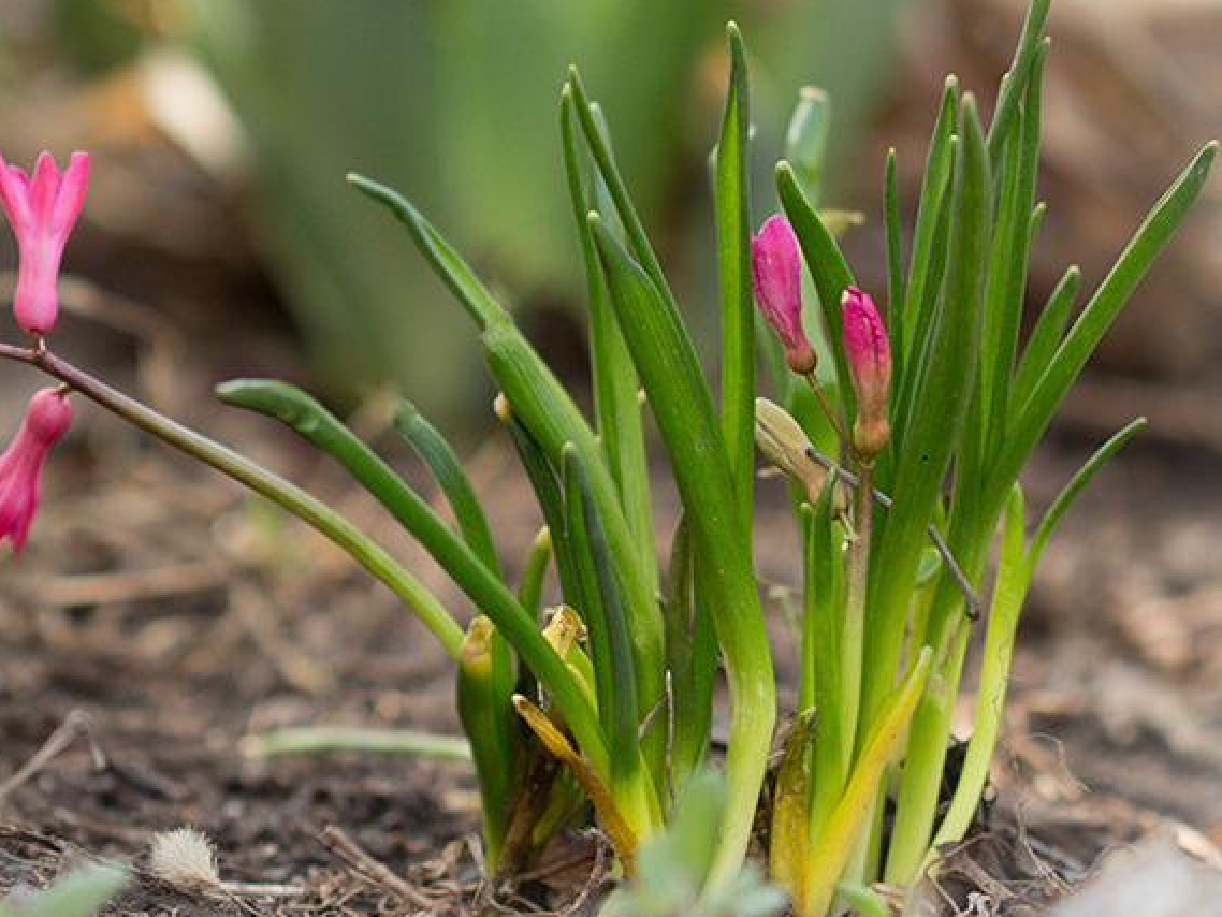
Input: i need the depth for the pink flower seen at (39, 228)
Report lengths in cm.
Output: 31.5 cm.
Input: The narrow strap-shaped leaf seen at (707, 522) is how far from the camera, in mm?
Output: 321 mm.
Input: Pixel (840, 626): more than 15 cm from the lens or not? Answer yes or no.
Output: Yes.
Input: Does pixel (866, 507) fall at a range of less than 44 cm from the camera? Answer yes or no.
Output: Yes.
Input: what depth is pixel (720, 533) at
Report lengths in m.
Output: 0.321 m.
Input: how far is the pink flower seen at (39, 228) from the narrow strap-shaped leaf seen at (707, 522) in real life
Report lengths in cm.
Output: 10.2 cm.
